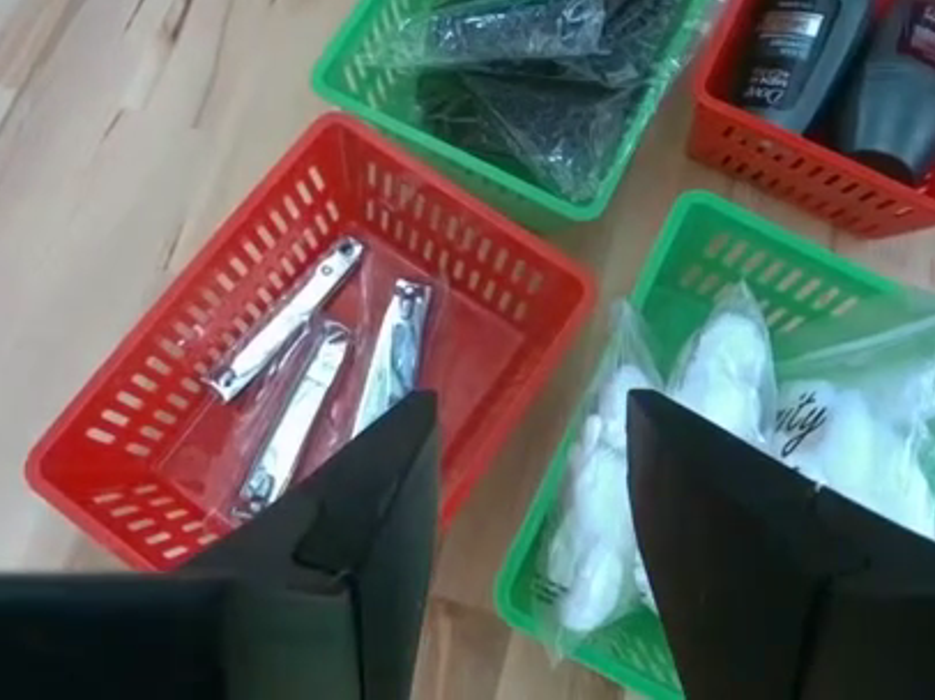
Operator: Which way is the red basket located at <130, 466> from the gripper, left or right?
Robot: left
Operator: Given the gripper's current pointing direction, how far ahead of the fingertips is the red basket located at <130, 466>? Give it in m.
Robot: 0.127
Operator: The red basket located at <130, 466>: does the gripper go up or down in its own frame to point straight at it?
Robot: down
